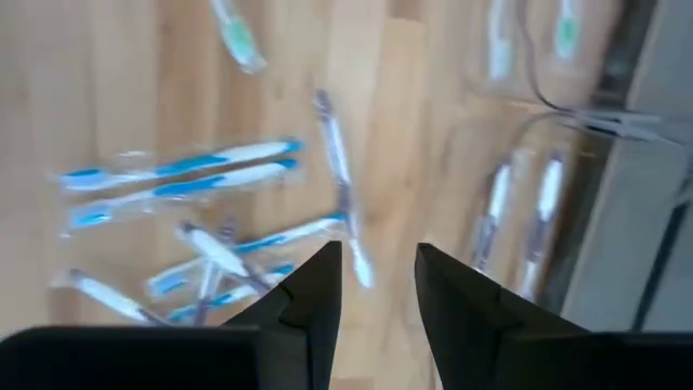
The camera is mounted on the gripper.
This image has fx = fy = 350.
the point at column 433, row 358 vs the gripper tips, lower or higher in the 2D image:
lower
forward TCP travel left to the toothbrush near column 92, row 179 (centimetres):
17.1
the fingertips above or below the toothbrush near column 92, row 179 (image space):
below
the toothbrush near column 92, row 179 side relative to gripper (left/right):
left
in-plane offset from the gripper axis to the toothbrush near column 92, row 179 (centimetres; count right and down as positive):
[-21.4, 3.0]
